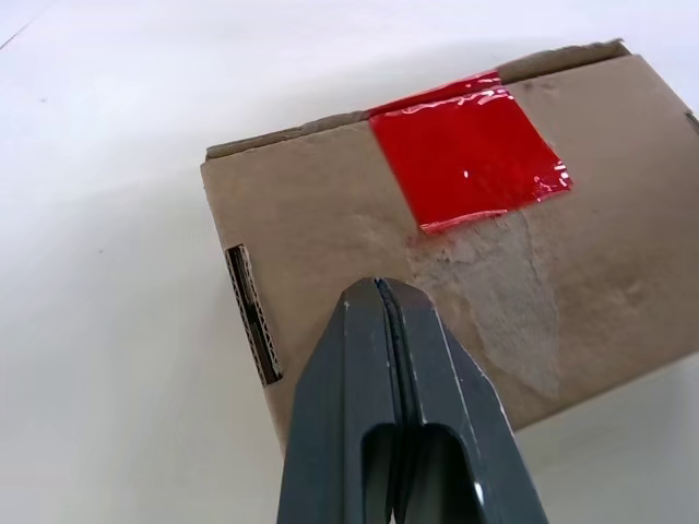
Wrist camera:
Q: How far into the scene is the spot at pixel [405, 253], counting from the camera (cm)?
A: It's 10.6 centimetres away.
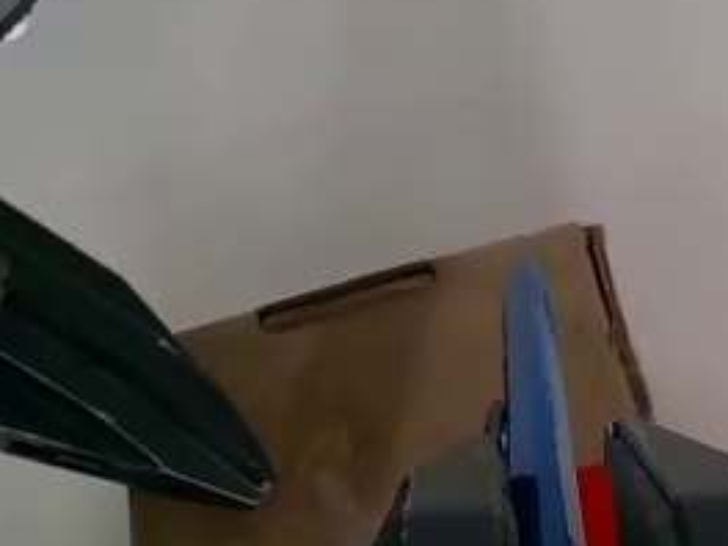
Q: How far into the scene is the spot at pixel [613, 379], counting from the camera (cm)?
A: It's 16.4 centimetres away.
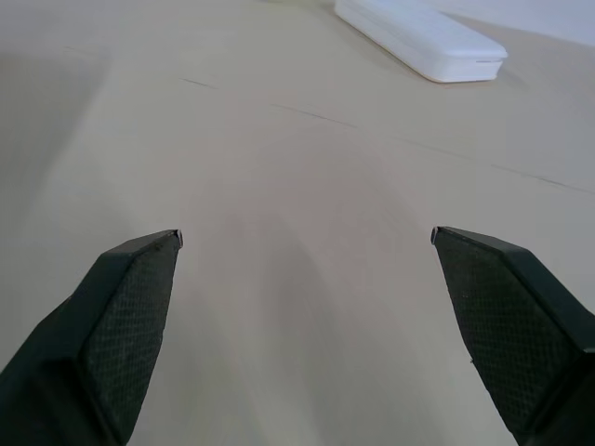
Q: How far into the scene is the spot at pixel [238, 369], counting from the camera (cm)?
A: It's 12.4 centimetres away.
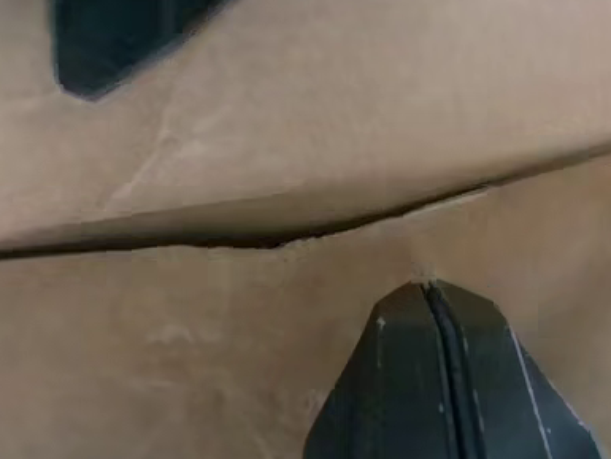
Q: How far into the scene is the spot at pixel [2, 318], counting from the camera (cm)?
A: It's 10.7 centimetres away.
